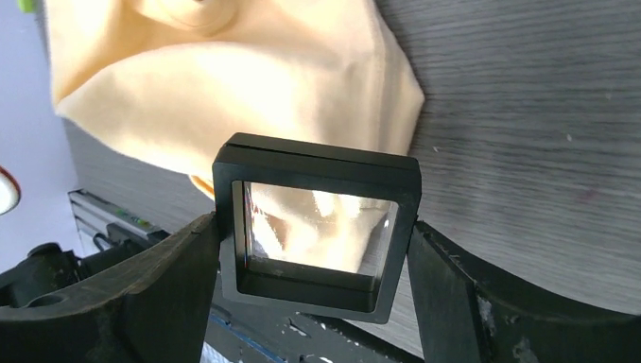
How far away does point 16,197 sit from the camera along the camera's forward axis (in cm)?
15.8

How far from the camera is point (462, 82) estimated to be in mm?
175

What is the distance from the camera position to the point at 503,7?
156mm

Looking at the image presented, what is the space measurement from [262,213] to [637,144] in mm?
133

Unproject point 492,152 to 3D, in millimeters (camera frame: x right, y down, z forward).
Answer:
(74, -12, 175)

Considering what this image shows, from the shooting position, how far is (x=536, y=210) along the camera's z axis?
6.61 inches

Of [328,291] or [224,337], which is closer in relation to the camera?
[328,291]

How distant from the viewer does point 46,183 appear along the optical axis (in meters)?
0.69

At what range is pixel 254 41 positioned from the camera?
0.22 meters

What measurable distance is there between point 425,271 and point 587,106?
0.09 meters

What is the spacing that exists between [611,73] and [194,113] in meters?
0.18

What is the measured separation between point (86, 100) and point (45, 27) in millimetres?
512

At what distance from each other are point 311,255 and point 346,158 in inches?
1.79

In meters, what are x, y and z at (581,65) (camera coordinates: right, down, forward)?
(0.093, -0.041, 0.143)

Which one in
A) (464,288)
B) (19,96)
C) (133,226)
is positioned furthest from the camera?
(19,96)

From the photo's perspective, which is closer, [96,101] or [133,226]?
[96,101]

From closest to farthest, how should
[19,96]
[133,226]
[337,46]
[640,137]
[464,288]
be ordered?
[464,288]
[640,137]
[337,46]
[133,226]
[19,96]

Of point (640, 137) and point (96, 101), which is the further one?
point (96, 101)

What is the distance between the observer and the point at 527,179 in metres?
0.17

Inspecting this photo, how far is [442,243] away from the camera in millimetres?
112

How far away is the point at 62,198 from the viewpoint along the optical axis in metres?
0.71

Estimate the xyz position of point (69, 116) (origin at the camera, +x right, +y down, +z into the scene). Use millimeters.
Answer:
(-123, -32, 198)

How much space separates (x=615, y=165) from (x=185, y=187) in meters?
0.34
